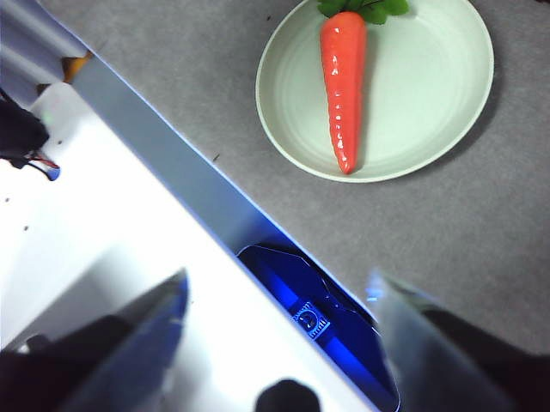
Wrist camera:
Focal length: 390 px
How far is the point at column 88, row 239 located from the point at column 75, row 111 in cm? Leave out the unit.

15.9

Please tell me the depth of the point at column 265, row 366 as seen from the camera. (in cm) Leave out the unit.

32.4

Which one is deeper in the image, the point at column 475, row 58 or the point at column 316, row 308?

point at column 316, row 308

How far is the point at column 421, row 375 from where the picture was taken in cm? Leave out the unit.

9.6

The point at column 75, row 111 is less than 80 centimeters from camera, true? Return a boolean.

True

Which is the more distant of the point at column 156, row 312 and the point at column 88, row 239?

point at column 88, row 239

